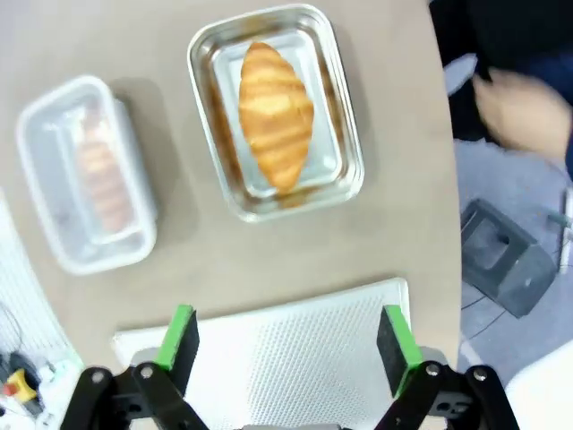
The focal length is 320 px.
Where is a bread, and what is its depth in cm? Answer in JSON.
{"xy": [277, 114], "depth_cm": 27.0}
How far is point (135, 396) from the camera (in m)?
0.082
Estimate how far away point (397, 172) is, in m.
0.341
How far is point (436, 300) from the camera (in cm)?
39.5
